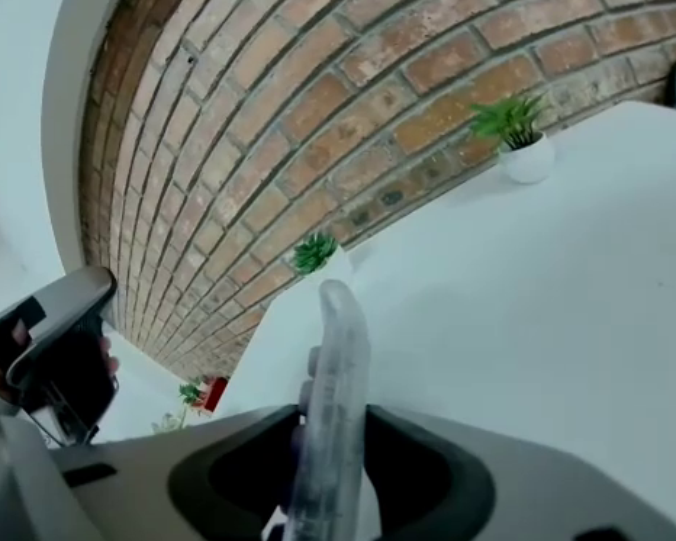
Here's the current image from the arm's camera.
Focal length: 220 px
Question: Which is the more faraway one, the point at (202, 296) or the calculator @ (337, 353)? Reply in plain English.
Answer: The more distant is the point at (202, 296).

Question: Depth reading at the point at (482, 126)? Reply in plain English.
Answer: The camera is 7.2 in from the point at (482, 126).

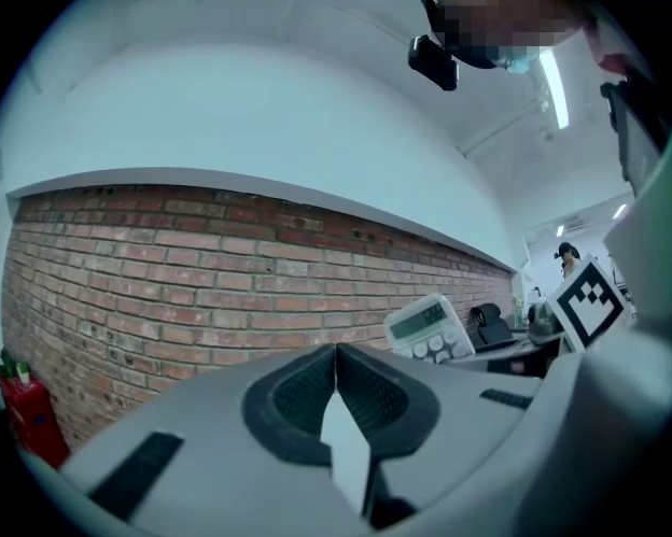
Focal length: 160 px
Question: Which is the more faraway one, the calculator @ (428, 327) or the point at (239, 174)? Reply in plain English.
Answer: The more distant is the point at (239, 174).

Question: Depth reading at the point at (349, 319)? Reply in plain English.
Answer: The camera is 23.0 in from the point at (349, 319).

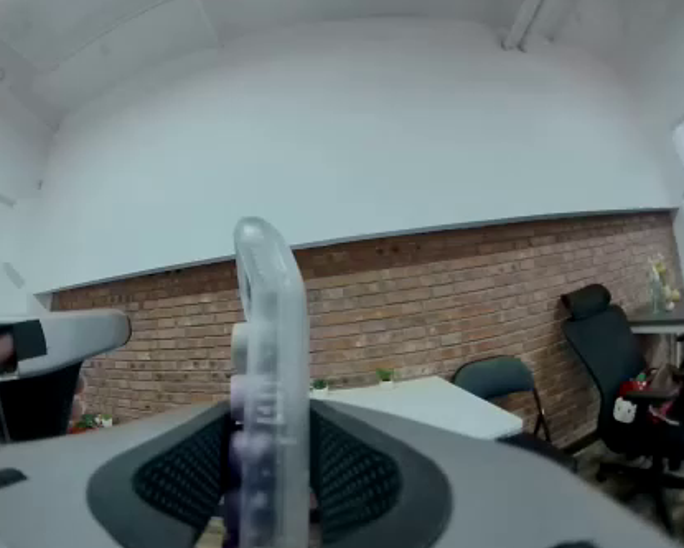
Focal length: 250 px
Question: Which is the more faraway one, the point at (121, 146) or the calculator @ (267, 423)? Reply in plain English.
Answer: The more distant is the point at (121, 146).

Question: Depth reading at the point at (239, 197)? Reply in plain English.
Answer: The camera is 42.4 in from the point at (239, 197).

